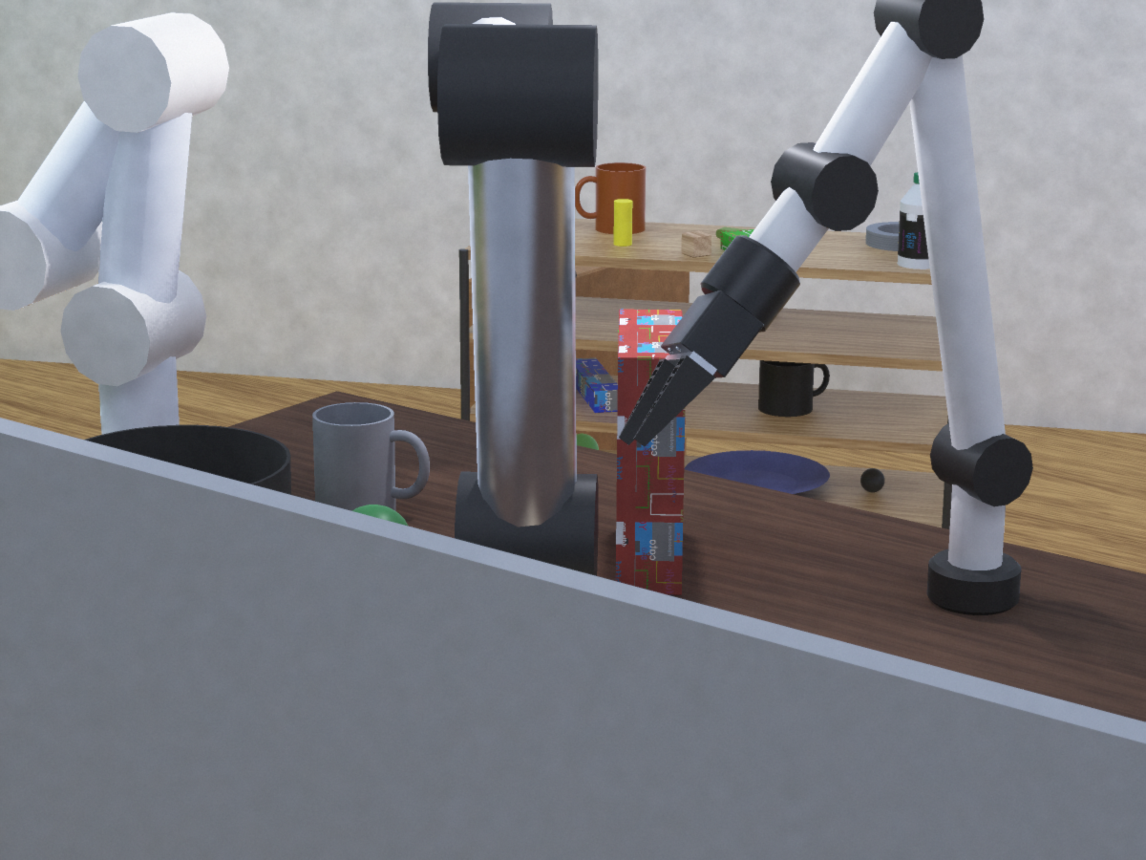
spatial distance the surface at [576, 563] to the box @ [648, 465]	0.2m.
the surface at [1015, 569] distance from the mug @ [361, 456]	0.6m.
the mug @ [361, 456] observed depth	2.0m.
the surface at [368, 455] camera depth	2.0m.
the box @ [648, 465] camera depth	1.9m.
